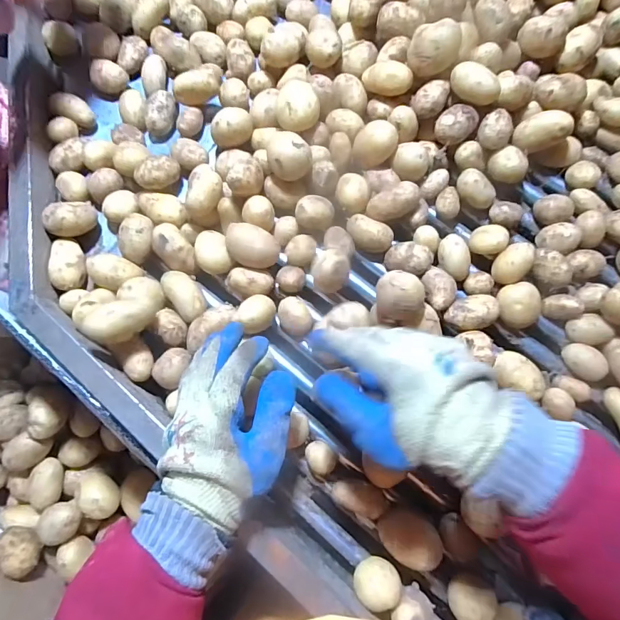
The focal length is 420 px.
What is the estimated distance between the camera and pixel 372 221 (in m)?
0.46

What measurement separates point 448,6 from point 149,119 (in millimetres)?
371

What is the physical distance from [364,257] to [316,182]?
100 mm

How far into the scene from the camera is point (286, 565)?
361 millimetres

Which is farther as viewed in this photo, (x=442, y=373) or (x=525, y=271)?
(x=525, y=271)

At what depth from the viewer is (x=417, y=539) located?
385mm

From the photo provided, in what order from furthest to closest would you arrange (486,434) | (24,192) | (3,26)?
1. (24,192)
2. (3,26)
3. (486,434)

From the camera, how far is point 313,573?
0.36 m

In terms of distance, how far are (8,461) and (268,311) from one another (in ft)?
1.34

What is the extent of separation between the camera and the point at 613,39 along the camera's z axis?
0.50 m

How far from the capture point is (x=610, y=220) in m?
0.46

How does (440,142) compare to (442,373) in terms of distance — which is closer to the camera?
(442,373)

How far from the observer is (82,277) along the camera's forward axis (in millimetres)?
465

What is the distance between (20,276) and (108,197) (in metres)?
0.13

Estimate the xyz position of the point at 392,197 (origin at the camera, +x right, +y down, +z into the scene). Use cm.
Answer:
(8.8, -12.1, 44.9)

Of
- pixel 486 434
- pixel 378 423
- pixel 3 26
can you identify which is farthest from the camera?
pixel 3 26

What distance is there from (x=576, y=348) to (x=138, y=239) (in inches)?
18.97

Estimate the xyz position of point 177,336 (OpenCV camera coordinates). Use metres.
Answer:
(-0.140, 0.028, 0.443)

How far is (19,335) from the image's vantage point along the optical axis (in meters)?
0.43

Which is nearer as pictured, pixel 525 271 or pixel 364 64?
pixel 525 271

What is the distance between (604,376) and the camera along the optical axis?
0.43m

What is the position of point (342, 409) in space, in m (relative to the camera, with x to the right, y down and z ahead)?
(0.024, 0.074, 0.312)

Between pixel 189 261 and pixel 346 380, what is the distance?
0.801 feet
